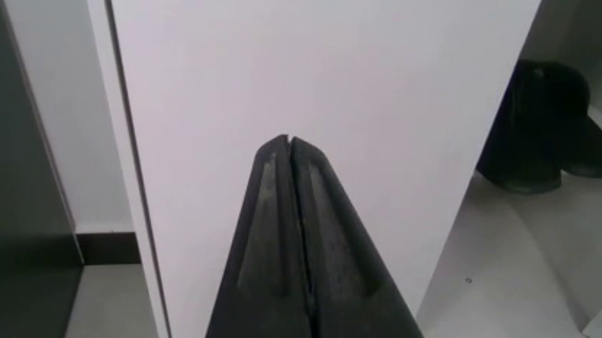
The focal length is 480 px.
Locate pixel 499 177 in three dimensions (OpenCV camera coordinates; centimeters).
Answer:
(17.2, 0.8, 43.2)

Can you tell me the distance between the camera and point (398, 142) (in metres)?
0.335

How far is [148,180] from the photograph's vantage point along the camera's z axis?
1.045 feet

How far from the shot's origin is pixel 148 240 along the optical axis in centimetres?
35.4

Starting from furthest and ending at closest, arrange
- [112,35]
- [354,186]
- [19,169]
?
1. [19,169]
2. [354,186]
3. [112,35]

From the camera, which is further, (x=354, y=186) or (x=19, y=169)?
(x=19, y=169)

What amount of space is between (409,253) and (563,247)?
29.9cm

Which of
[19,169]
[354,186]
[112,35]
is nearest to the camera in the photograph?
[112,35]

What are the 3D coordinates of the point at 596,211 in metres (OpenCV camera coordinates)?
(0.324, 0.047, 0.554)

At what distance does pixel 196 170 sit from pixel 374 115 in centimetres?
12.5

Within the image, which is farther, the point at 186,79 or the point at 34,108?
the point at 34,108

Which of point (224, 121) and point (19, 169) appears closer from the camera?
point (224, 121)

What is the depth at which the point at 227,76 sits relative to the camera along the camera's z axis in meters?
0.281

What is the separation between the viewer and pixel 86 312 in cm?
66.7

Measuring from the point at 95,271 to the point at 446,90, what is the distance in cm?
62.6

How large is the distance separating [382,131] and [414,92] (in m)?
0.033

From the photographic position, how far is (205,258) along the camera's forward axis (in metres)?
0.381

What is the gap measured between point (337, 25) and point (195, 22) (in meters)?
0.080

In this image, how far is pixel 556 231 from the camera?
62.3 cm

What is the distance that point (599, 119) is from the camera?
527mm

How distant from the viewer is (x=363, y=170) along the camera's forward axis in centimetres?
34.6

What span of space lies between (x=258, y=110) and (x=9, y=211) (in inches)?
13.94

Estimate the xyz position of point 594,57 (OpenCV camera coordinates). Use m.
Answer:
(0.324, -0.124, 0.561)
